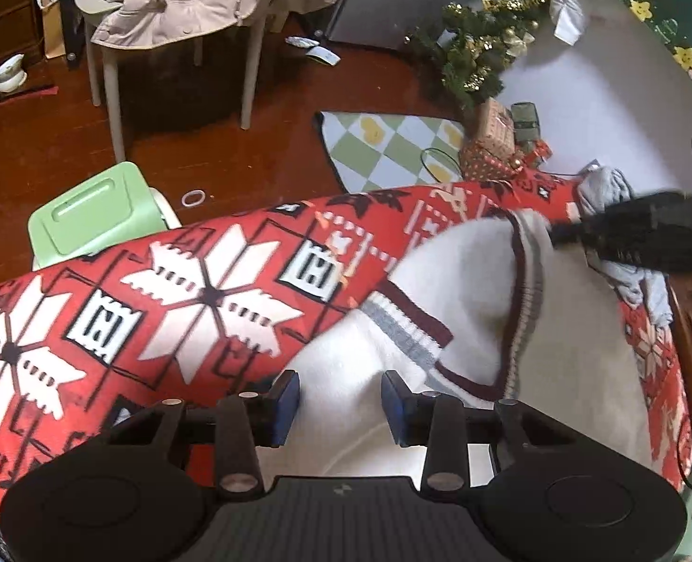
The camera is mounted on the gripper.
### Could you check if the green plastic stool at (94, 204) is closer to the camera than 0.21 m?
Nope

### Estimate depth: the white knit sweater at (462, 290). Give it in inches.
8.5

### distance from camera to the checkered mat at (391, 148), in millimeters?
1003

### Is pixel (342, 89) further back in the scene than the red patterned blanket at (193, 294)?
Yep

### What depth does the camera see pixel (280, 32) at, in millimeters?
1105

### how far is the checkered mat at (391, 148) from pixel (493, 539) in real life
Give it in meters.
1.063

